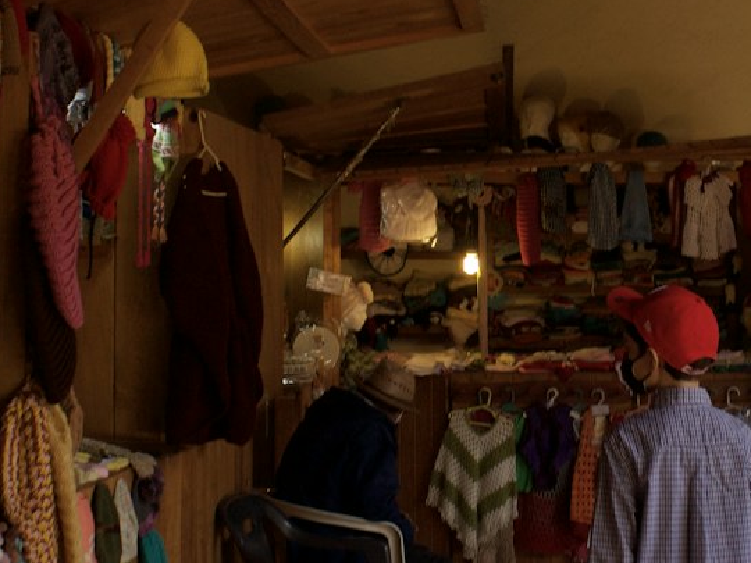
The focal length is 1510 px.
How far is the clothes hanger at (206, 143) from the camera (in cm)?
497.7
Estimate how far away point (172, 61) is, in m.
4.223
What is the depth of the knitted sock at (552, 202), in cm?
859.4
